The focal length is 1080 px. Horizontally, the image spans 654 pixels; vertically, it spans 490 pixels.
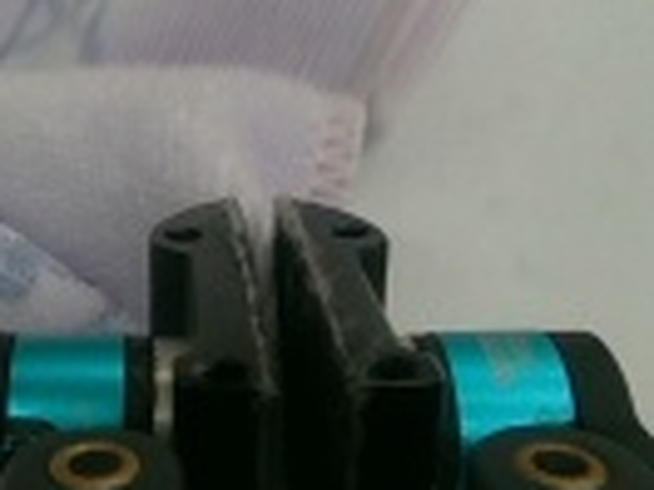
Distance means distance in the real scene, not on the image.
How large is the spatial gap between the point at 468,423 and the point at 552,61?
10.9cm

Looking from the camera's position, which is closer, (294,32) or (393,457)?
(393,457)

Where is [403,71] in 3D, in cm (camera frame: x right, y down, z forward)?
(1.1, -2.7, 17.3)

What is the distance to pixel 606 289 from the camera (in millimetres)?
154

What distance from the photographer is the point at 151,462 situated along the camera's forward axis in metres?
0.070

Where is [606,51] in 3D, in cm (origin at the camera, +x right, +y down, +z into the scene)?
(4.4, -3.1, 18.3)

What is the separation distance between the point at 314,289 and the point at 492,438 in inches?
0.87

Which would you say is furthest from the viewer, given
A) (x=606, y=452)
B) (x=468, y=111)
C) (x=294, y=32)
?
(x=468, y=111)

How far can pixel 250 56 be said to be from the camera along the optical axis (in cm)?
15.0

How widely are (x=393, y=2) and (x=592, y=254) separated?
0.045 metres

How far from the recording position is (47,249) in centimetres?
12.8

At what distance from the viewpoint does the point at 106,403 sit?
0.270 feet

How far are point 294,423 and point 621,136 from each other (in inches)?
3.82

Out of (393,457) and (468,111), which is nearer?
(393,457)

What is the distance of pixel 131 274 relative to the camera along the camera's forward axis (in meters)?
0.125

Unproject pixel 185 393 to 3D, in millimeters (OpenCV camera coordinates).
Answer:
(-11, 11, 80)

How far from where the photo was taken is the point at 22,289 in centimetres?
12.1

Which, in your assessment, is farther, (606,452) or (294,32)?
(294,32)

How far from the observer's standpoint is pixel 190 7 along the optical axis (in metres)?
0.154

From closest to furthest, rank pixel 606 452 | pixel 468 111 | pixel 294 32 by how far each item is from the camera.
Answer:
pixel 606 452 → pixel 294 32 → pixel 468 111

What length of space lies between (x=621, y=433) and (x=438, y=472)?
14 millimetres

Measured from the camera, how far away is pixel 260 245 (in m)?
0.123
